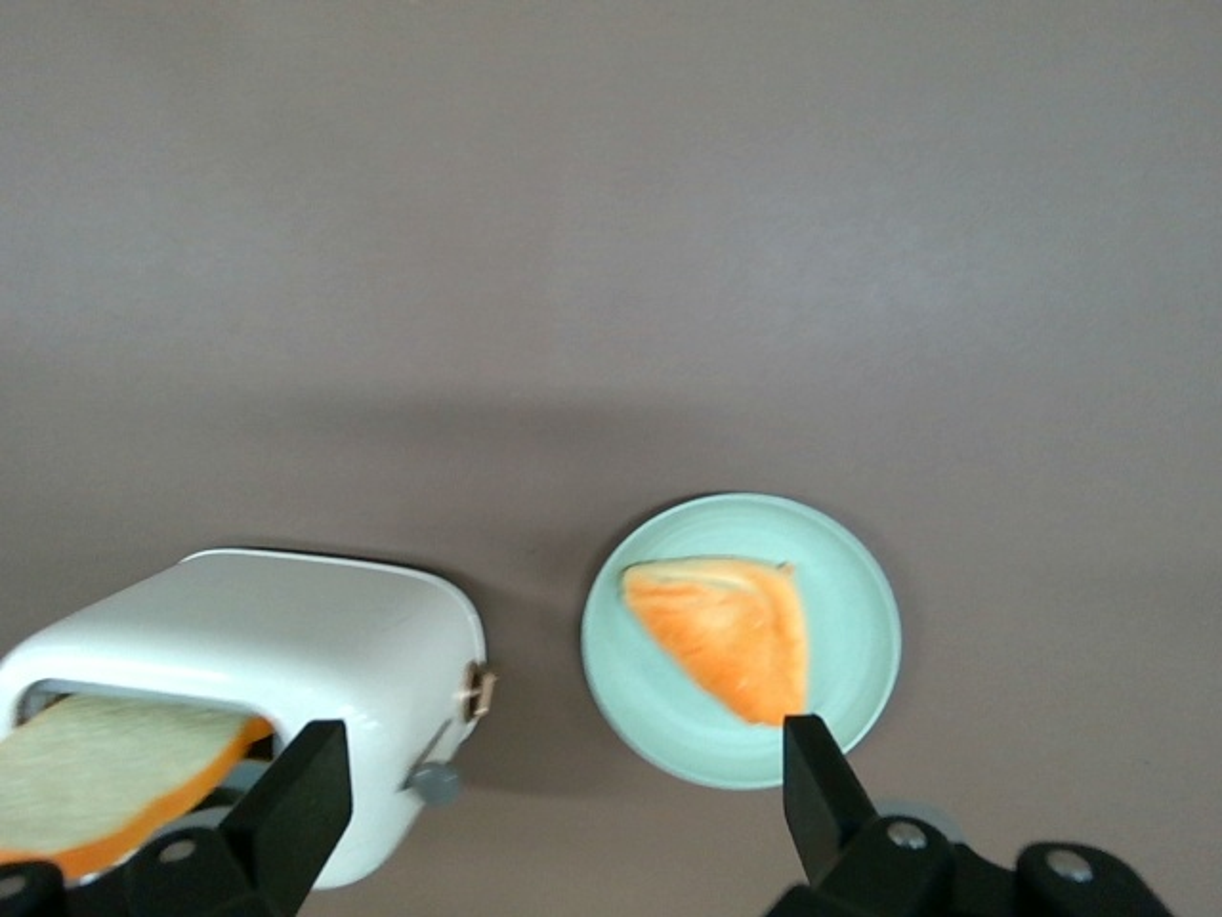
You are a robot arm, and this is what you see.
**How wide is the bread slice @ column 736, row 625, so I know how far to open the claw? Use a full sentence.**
The width across the bread slice @ column 736, row 625 works out to 9.4 cm.

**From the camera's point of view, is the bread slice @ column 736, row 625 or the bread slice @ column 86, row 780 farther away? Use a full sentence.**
Of the two, the bread slice @ column 86, row 780 and the bread slice @ column 736, row 625, the farther is the bread slice @ column 736, row 625.

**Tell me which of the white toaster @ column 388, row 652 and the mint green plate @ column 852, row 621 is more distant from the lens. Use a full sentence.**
Looking at the white toaster @ column 388, row 652 and the mint green plate @ column 852, row 621, the one further back is the mint green plate.

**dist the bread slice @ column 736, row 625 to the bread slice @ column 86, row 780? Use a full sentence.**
The Euclidean distance from the bread slice @ column 736, row 625 to the bread slice @ column 86, row 780 measures 32.7 cm.

